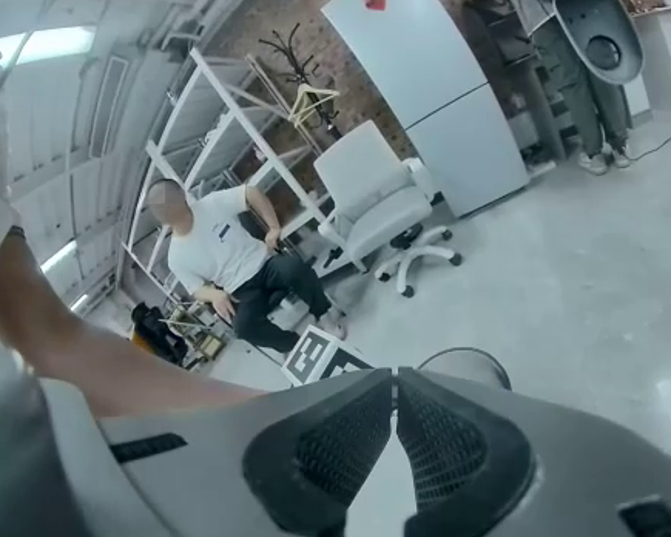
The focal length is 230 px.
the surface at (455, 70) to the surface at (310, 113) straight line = 3.1 ft
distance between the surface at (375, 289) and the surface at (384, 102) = 4.6 ft
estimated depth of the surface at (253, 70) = 5.2 ft
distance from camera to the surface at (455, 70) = 2.7 ft
